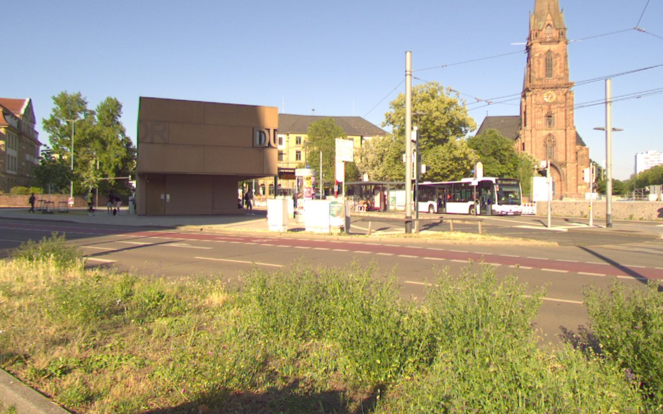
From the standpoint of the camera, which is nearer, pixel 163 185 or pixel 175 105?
pixel 175 105

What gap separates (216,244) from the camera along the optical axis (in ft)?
54.3

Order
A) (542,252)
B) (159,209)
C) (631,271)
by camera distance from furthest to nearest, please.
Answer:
(159,209)
(542,252)
(631,271)

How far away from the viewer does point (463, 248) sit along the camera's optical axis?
15185 millimetres

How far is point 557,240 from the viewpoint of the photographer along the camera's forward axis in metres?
19.7

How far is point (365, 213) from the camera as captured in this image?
48954 millimetres

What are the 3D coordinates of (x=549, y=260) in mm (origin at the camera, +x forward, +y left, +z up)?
(12511, -5343, -1266)

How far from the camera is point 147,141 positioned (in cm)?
3275

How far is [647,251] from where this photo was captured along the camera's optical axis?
1527 centimetres

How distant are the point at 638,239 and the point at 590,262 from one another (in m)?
10.2

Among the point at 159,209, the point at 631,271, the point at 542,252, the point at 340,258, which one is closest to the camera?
the point at 631,271

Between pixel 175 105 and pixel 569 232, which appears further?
pixel 175 105

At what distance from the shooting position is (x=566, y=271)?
1062 centimetres

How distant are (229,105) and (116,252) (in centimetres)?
2148

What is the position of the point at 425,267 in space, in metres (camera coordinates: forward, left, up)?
(11.20, -2.05, -1.27)

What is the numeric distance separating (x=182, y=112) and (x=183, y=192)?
6.16 m

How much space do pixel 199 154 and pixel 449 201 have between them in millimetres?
20362

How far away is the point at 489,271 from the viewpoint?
10.6 m

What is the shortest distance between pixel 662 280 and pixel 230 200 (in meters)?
32.3

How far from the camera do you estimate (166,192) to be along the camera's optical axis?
36.6m

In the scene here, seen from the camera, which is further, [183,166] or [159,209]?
[159,209]

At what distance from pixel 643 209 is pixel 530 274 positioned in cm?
3246

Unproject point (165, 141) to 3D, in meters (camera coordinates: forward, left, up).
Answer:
(33.12, 10.73, 4.11)
